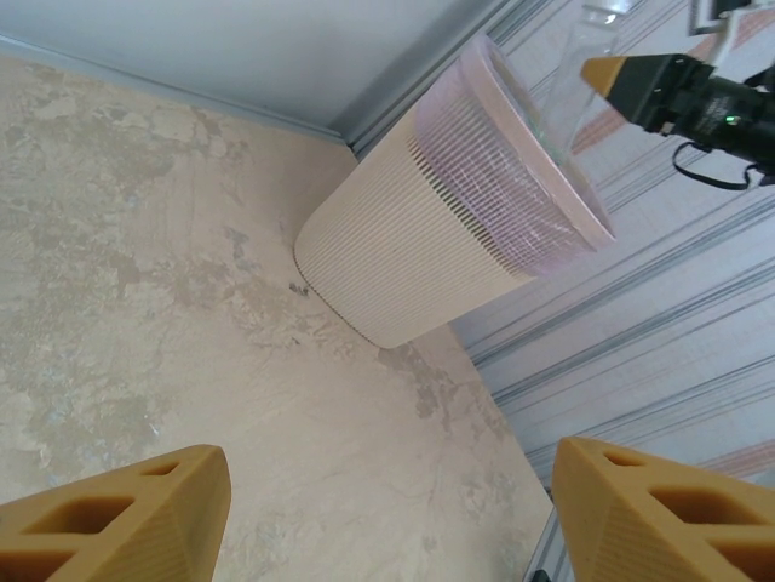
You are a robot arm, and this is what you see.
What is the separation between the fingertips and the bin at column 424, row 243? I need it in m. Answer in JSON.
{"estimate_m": 0.375}
